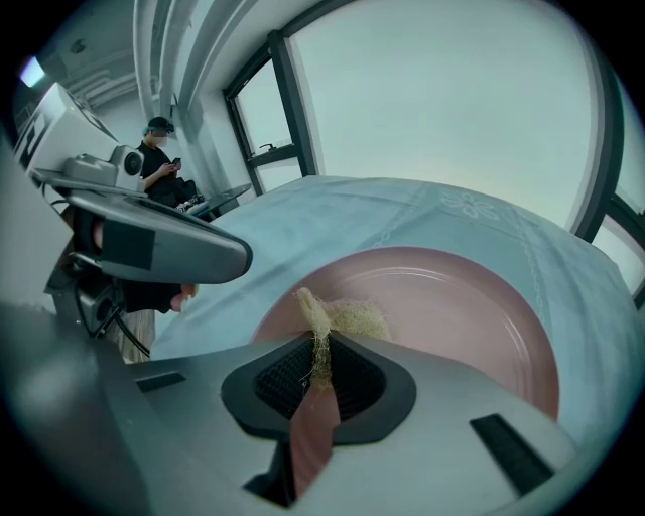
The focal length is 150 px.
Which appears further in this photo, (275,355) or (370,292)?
(370,292)

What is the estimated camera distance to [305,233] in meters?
0.283

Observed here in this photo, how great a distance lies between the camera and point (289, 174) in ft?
4.081

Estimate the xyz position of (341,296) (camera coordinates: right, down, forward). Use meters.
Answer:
(0.020, 0.041, 0.152)

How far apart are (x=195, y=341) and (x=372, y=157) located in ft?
3.363

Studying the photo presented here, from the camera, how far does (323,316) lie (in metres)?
0.104

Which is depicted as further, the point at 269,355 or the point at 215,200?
the point at 215,200

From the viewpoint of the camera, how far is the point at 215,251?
0.220 feet

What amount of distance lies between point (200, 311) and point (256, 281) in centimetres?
9.7

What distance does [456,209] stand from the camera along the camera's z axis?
26.1cm

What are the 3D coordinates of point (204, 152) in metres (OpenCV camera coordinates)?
(-1.497, -1.324, 1.413)

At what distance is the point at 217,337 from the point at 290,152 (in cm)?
131.2

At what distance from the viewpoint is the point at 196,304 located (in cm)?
18.9

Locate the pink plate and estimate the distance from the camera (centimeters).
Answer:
[455, 301], 11.8 centimeters

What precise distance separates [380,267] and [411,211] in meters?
0.200

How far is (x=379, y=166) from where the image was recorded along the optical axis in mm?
773

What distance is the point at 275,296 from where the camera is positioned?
0.179 meters

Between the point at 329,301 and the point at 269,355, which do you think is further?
the point at 329,301
